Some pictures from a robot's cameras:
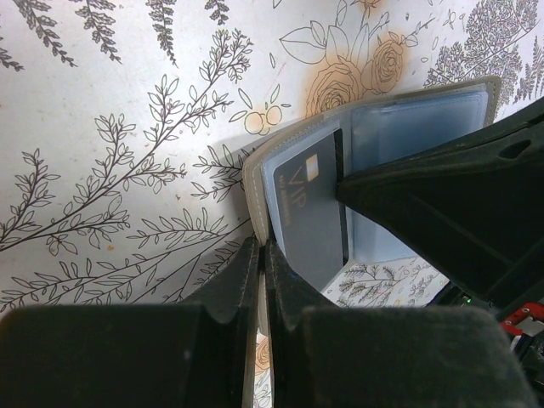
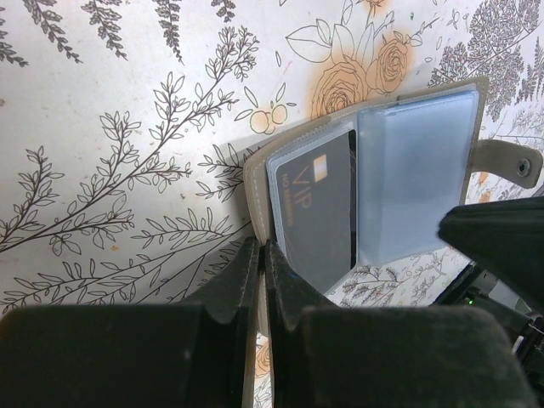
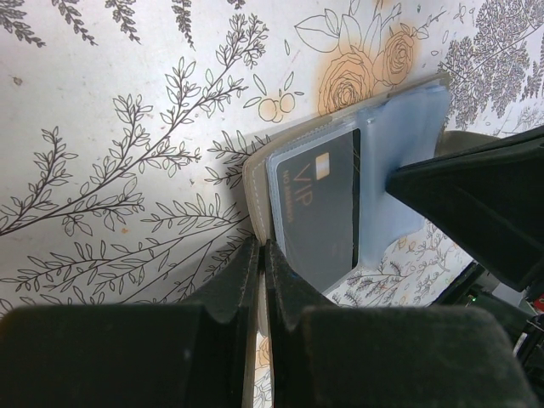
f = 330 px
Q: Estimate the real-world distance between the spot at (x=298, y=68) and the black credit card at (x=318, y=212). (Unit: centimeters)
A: 6.6 centimeters
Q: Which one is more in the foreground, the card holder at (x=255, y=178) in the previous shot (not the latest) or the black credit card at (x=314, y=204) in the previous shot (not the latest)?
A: the card holder
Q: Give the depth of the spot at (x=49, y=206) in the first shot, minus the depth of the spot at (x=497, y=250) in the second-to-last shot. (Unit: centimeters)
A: -3.4 centimeters
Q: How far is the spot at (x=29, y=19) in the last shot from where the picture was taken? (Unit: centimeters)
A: 8.5 centimeters
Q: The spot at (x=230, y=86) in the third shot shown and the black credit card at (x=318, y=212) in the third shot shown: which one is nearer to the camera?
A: the spot at (x=230, y=86) in the third shot shown
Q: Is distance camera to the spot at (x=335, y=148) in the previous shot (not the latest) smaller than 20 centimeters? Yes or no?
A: yes
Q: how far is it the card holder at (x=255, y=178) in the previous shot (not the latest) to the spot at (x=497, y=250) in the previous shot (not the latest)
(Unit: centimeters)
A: 10.4 centimeters
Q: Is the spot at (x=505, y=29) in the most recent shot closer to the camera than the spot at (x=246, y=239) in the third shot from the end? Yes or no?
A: no
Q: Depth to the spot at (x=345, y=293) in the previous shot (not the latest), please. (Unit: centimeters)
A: 22.2 centimeters
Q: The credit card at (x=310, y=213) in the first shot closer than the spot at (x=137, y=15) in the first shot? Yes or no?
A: no
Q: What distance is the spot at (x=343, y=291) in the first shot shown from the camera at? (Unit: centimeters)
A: 22.3 centimeters
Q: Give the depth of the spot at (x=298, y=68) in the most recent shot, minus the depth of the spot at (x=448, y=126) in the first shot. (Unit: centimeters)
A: -3.1 centimeters
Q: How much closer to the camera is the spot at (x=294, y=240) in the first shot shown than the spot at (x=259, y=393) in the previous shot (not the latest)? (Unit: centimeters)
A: 4.3 centimeters
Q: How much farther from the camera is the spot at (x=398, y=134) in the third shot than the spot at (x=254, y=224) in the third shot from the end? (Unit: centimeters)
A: 4.1 centimeters
